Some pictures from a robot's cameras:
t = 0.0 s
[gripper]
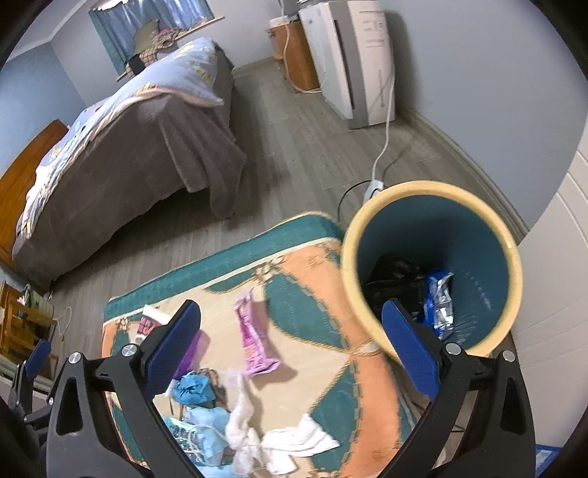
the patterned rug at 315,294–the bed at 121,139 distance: 72.2 cm.
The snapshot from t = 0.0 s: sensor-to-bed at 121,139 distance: 51.1 cm.
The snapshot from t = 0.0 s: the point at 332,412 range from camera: 19.4 cm.
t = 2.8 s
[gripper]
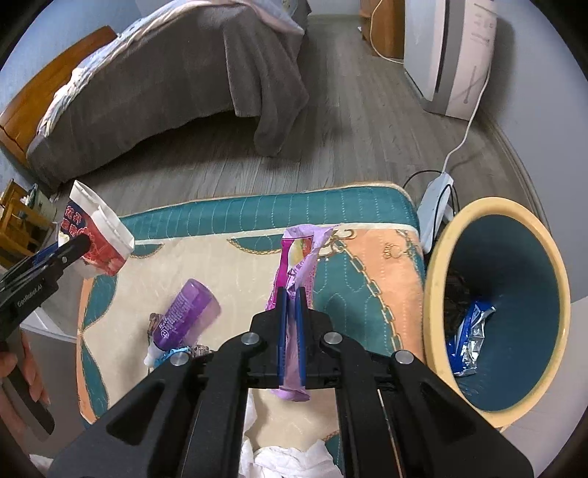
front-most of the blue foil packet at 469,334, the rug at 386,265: The rug.
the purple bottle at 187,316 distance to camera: 20.8 cm.
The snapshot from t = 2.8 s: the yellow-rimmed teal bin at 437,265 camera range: 16.9 cm.
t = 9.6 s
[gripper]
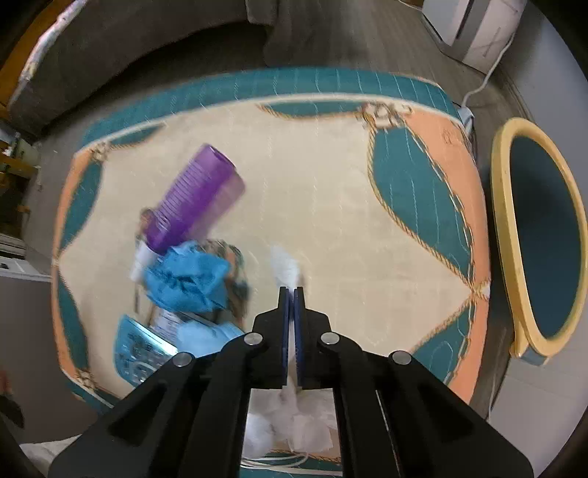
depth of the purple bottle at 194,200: 15.0 cm.
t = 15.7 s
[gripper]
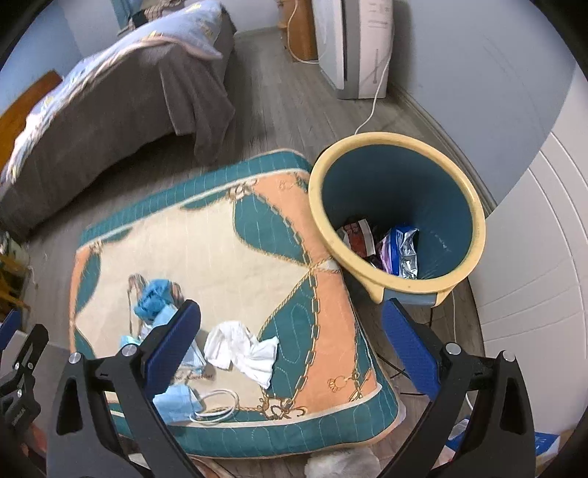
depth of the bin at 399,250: 41.6 cm.
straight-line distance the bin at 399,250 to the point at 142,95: 83.7 cm.
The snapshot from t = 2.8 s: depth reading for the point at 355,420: 4.2 cm.
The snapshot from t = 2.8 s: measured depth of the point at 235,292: 23.3 cm.
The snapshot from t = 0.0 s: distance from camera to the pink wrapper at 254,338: 25.8 cm.
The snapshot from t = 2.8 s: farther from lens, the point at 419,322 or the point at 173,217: The point at 173,217.
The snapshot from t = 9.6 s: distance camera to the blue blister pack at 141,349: 14.6 cm.
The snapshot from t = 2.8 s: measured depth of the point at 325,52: 102.7 cm.
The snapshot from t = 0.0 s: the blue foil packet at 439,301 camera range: 35.7 cm.
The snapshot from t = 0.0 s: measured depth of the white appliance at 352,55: 59.1 cm.
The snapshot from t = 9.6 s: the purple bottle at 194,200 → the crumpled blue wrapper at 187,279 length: 5.7 cm.
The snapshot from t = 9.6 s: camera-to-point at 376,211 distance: 15.3 cm.
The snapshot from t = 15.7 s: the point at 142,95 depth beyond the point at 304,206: 17.7 cm.
